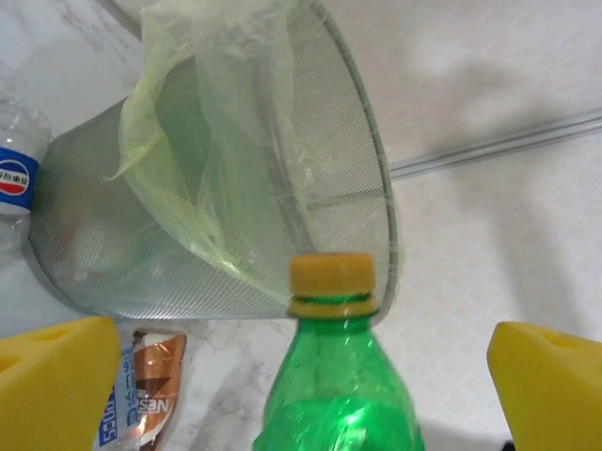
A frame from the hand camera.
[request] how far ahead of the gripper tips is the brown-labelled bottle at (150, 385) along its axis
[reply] about 16.2 centimetres
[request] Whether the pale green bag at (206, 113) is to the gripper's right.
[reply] no
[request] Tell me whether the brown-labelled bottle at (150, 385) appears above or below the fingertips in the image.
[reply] below
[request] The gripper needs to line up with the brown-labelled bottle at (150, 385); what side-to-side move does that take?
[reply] 14.9 centimetres left
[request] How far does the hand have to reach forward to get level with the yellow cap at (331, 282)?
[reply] about 2.0 centimetres
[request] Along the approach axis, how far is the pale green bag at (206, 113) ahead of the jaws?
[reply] about 10.5 centimetres
